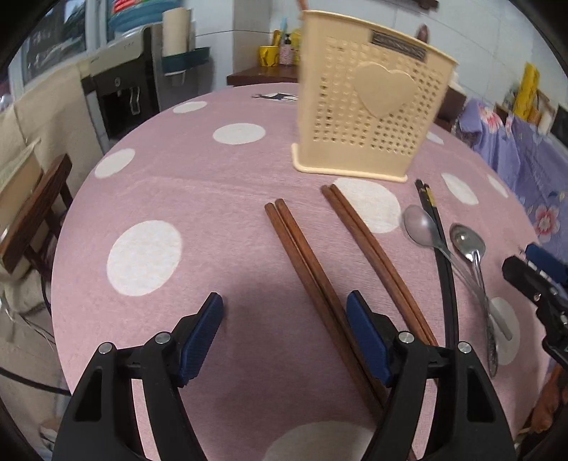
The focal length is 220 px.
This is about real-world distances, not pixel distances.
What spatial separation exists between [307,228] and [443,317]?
125mm

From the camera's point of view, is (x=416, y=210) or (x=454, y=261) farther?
(x=416, y=210)

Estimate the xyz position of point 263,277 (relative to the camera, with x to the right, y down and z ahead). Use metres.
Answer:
(-0.013, 0.025, 0.135)

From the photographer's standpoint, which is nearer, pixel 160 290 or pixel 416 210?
pixel 160 290

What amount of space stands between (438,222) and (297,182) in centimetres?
14.3

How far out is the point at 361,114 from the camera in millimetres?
156

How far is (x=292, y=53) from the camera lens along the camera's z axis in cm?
69.5

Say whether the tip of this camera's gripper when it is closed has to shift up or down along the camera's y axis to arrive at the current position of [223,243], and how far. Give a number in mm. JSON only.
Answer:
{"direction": "up", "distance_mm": 31}

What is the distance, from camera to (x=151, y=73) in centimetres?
41.9

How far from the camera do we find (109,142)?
610 mm

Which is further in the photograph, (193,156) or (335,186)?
(193,156)

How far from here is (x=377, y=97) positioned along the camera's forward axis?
14.0cm

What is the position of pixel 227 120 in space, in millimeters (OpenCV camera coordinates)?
(-88, -180, 290)

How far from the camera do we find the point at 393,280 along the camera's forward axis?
132 mm

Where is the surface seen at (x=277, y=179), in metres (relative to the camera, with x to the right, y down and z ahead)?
(-0.006, -0.054, 0.197)

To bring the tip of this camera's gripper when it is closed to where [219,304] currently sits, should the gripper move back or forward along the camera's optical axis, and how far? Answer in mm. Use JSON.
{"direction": "back", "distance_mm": 20}

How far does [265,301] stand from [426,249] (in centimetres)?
13.9

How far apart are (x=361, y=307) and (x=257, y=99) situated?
0.415 m

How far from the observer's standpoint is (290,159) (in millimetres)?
222

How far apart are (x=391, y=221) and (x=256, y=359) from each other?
150 mm

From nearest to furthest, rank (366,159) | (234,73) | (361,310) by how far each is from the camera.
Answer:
1. (361,310)
2. (366,159)
3. (234,73)

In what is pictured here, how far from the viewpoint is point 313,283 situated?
13.3cm

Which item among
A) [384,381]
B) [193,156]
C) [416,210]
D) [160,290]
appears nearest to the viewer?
[384,381]

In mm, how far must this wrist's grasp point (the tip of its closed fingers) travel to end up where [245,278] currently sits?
26

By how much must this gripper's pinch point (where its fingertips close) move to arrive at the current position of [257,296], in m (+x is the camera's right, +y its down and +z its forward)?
(-0.016, 0.001, -0.003)

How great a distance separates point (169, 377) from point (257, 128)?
290 mm

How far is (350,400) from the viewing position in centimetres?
9.0
